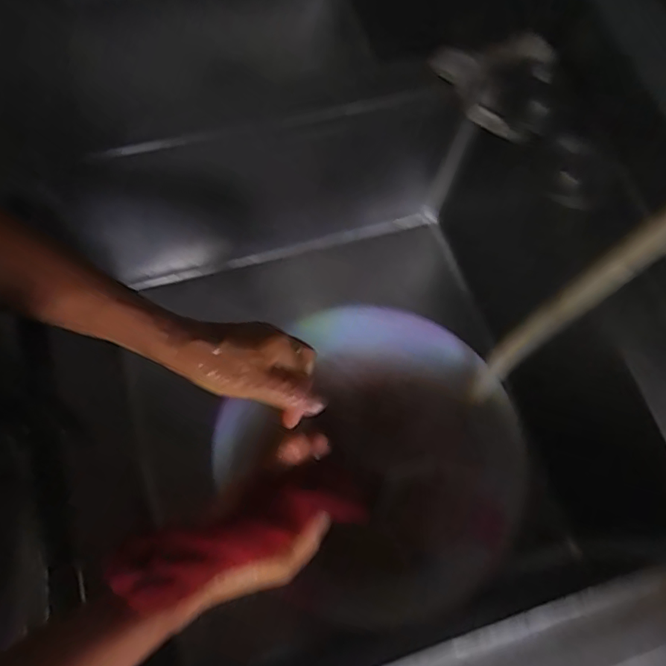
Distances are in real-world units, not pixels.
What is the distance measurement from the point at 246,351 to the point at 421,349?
1.019ft

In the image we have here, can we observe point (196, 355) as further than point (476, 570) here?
No

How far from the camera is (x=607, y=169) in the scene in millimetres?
556

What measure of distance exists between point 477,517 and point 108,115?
780 millimetres

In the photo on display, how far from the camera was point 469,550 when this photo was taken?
60.5 centimetres

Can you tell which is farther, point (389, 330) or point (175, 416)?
point (175, 416)

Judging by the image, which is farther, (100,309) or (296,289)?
(296,289)

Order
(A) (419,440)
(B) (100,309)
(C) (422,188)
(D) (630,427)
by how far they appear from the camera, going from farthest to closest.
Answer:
(C) (422,188)
(A) (419,440)
(D) (630,427)
(B) (100,309)

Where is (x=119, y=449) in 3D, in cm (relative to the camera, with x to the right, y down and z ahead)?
(-21.3, 11.6, 55.0)

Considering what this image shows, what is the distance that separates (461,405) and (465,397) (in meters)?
0.011

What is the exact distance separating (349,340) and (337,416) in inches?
3.76

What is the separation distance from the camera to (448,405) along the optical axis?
654 mm

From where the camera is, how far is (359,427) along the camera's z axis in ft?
2.236

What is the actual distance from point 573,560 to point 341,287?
46.2 cm

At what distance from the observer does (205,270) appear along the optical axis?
79.4cm

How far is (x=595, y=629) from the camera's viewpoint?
426 mm

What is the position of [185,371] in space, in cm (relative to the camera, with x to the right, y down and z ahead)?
(-10.6, 2.8, 39.6)

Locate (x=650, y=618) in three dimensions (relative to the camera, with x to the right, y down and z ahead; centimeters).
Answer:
(25.0, 22.5, 43.4)

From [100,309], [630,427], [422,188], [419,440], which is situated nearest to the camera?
[100,309]

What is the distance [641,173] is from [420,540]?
0.440 metres

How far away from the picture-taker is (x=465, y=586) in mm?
585

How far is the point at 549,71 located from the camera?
2.004 feet

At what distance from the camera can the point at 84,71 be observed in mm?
831
